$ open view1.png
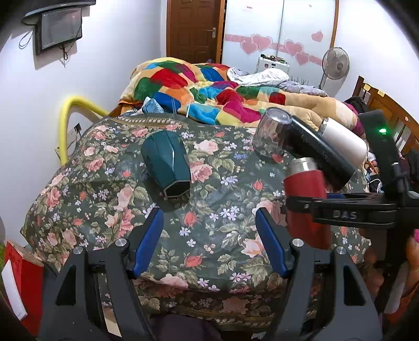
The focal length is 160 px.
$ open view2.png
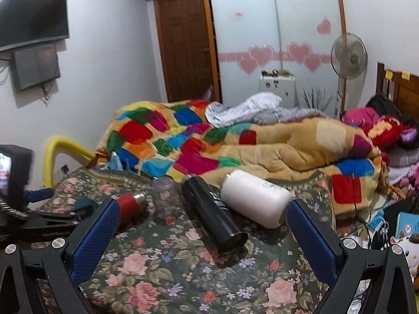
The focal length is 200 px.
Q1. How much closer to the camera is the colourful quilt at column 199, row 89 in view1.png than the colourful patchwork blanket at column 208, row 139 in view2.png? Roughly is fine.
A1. 165 millimeters.

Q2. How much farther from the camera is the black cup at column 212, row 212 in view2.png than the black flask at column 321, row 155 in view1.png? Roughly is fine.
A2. 89 millimeters.

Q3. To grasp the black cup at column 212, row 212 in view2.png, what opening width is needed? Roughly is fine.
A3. 59 millimeters.

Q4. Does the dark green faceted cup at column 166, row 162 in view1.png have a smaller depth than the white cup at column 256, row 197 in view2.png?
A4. Yes.

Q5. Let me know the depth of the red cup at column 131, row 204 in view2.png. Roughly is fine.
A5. 411 millimeters.

